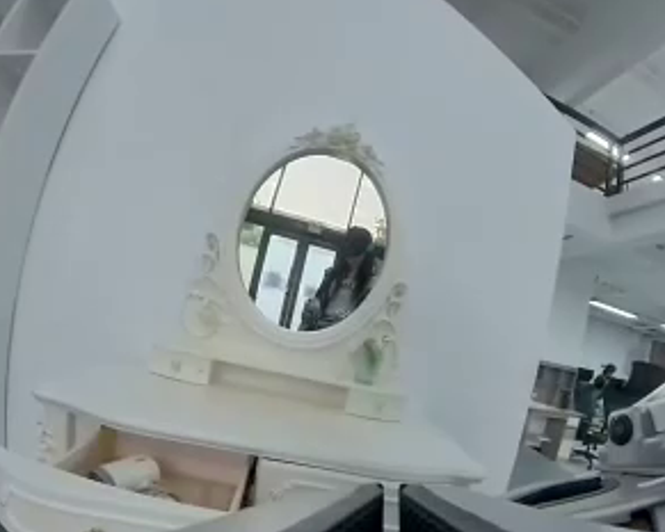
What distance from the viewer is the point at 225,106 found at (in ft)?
3.574

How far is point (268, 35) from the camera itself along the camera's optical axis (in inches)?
44.11

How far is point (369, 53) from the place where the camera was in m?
1.133

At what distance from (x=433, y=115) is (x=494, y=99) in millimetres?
289

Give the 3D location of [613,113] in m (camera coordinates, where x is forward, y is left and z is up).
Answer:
(3.827, -3.888, 2.388)

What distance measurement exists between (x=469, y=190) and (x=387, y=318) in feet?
1.716

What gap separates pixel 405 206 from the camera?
3.535ft

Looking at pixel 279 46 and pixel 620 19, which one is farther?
pixel 620 19

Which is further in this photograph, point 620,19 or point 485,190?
point 620,19

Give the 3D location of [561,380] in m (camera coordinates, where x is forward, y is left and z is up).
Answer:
(3.854, -3.080, -1.523)

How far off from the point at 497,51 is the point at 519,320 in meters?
1.093

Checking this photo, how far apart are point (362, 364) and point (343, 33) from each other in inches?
44.10

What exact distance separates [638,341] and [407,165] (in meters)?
6.093

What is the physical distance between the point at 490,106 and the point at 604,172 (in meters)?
2.960

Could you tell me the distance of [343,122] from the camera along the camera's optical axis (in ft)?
3.590

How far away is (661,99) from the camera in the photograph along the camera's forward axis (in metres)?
3.316

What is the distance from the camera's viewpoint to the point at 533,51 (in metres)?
3.917

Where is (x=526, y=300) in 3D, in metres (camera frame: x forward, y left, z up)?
(1.099, -0.688, -0.111)

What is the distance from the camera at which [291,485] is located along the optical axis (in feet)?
1.914

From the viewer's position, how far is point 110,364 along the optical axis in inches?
39.36

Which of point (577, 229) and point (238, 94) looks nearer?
point (238, 94)

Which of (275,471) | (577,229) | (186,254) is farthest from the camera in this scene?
(577,229)

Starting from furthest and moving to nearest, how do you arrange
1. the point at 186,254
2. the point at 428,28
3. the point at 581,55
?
1. the point at 581,55
2. the point at 428,28
3. the point at 186,254
